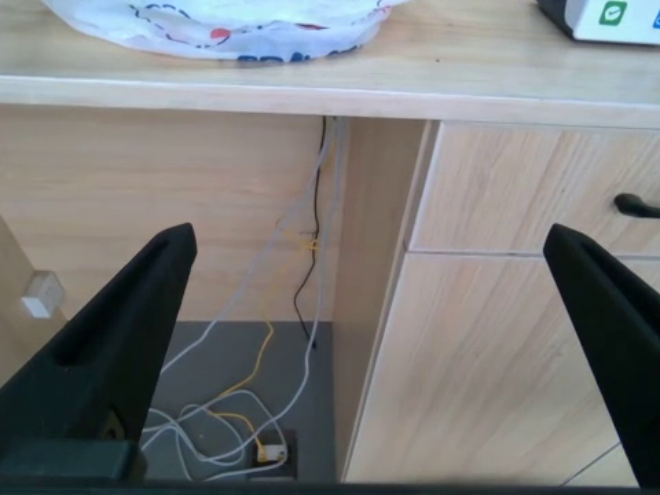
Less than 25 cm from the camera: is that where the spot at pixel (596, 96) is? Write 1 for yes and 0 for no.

0

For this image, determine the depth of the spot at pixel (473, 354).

About 51.1 cm from the camera.

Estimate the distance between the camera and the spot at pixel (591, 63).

The camera is 34.0 cm from the spot at pixel (591, 63).

